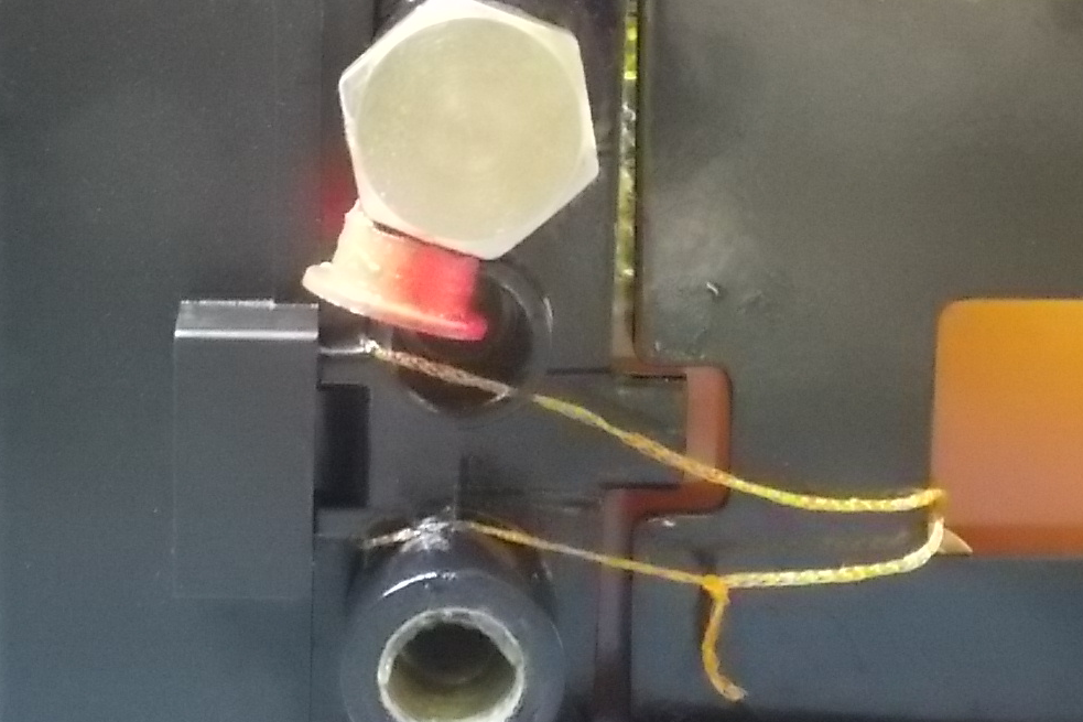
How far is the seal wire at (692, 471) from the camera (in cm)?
36.0
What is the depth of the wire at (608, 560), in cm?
36.0
